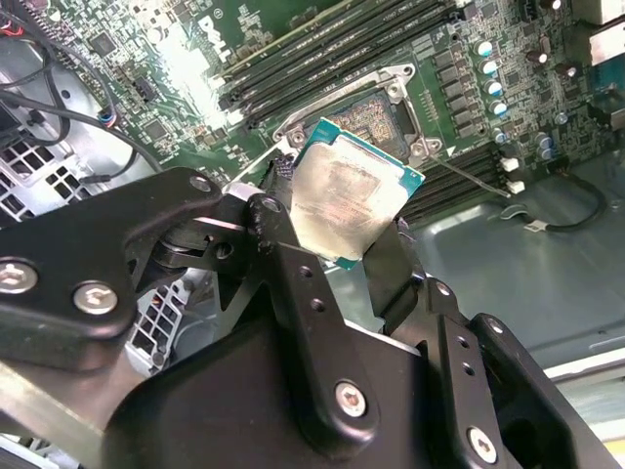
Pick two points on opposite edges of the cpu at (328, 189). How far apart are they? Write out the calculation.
Real size ~ 4.2 cm
Edge pixels: (293, 170), (388, 224)
Size in pixels = sqrt((388 - 293)**2 + (224 - 170)**2) = 109 px
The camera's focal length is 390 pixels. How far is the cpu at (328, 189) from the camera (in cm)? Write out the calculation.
Depth = focal length * real size / size in pixels = 390 * 4.2 / 109 = 15.0 cm
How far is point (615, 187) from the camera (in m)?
0.24
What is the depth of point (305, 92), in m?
0.25
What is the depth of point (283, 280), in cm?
8.1
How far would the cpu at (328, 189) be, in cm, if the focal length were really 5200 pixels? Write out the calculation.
Depth = focal length * real size / size in pixels = 5200 * 4.2 / 109 = 200.4 cm
